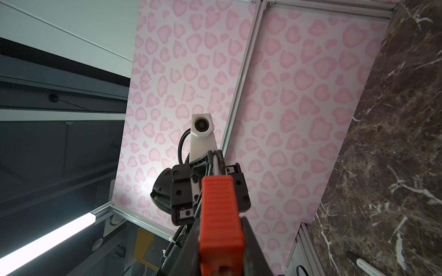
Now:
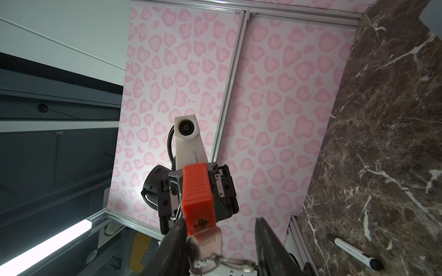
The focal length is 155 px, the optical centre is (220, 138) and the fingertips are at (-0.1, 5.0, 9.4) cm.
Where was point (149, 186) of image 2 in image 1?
[158, 188]
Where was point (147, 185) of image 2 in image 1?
[157, 187]
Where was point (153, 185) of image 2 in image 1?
[162, 187]
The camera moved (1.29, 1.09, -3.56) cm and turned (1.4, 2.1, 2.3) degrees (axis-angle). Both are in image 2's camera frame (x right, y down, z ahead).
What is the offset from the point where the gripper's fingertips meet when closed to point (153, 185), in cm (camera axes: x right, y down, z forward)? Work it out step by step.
Match in image 1: (162, 187)
Lens distortion: small
Corrected for the turn = (162, 187) rotated by (-1.4, -2.1, -2.3) degrees = (157, 194)
Shift in y = 194 - 185 = 9 px, too small to triangulate
Estimated depth ≈ 26.9 cm
Right of the camera ≈ -11.6 cm
Down from the camera ≈ 7.6 cm
From the fingertips = (right, down, depth) - fingertips = (-11.6, 7.6, 26.9) - (-0.1, 5.0, 9.4) = (-11.5, 2.6, 17.5) cm
Between the fingers? no
